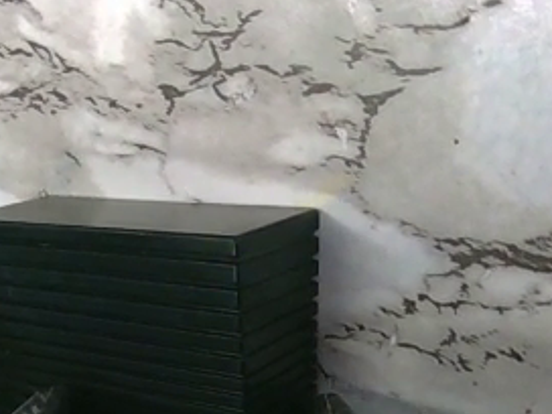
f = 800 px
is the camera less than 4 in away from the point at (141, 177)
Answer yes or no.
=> No
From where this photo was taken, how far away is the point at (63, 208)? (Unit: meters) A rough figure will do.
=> 0.16 m
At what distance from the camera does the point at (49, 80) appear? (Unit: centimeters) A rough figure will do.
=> 17 cm
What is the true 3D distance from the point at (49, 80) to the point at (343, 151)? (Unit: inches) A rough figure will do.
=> 3 in
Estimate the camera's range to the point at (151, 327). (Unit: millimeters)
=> 133 mm
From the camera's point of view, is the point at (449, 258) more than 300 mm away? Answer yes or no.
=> No
